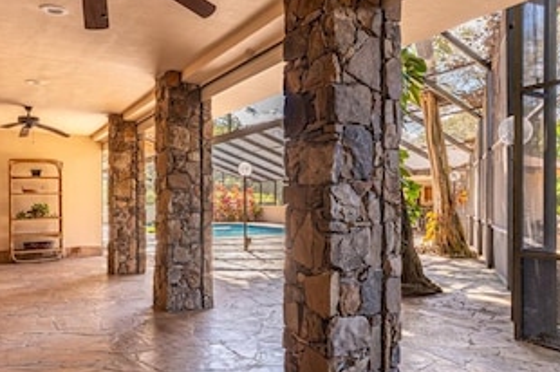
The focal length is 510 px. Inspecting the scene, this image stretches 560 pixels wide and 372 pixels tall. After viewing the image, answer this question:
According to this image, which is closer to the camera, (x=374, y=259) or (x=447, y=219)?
(x=374, y=259)

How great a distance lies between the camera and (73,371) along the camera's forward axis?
3.41m

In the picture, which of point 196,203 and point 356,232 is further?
point 196,203

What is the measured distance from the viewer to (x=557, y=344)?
390cm

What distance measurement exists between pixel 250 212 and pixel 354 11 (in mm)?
16748

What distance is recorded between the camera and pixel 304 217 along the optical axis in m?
2.85

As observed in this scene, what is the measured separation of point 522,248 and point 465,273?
373 cm

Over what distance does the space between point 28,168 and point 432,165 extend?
747 centimetres

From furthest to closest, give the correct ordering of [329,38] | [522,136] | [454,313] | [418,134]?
[418,134] → [454,313] → [522,136] → [329,38]

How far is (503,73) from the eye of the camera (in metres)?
7.73

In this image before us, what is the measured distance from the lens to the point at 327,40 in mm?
2705

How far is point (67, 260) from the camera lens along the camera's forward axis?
934 cm

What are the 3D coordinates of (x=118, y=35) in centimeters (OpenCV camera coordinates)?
(-127, -117, 410)

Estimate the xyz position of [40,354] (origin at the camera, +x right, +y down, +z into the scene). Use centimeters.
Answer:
(-178, 127, 377)

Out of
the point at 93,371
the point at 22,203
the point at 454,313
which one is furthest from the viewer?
the point at 22,203

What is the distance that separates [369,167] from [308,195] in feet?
1.21

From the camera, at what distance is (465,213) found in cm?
1259

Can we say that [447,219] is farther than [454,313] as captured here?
Yes

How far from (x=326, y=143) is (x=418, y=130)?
991cm

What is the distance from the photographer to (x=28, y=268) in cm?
843

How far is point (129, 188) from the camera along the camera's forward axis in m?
7.50

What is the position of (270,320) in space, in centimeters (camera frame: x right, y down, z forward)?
(-9, 128, 480)

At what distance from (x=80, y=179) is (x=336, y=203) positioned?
27.8ft
